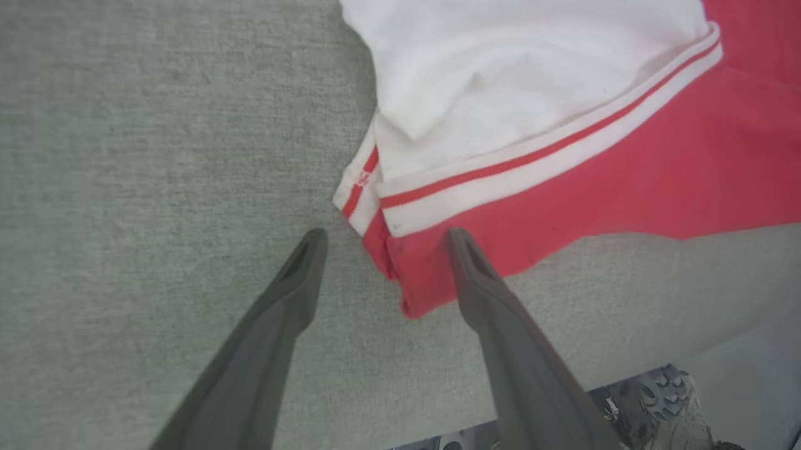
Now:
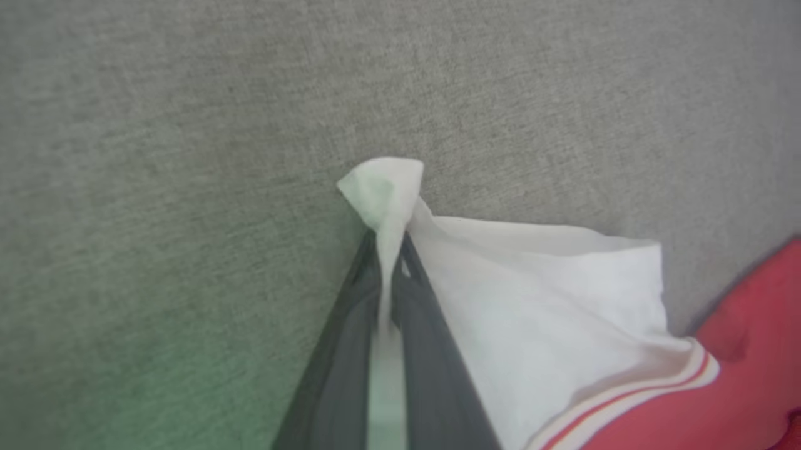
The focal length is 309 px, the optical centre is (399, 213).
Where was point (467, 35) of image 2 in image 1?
out of view
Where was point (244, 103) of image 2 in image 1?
out of view
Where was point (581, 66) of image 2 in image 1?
out of view
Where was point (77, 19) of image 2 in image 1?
out of view
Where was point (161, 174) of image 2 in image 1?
out of view
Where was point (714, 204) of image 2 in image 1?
out of view
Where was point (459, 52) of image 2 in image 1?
out of view
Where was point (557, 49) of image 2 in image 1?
out of view
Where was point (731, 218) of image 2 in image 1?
out of view
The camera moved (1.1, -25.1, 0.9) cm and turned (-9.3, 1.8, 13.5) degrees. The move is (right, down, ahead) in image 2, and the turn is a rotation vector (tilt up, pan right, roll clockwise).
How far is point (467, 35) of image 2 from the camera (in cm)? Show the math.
Match in image 1: out of view, so can't triangulate
Depth ≈ 8.3 cm
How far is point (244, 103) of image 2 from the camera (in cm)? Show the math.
Match in image 1: out of view, so can't triangulate
Depth ≈ 6.8 cm
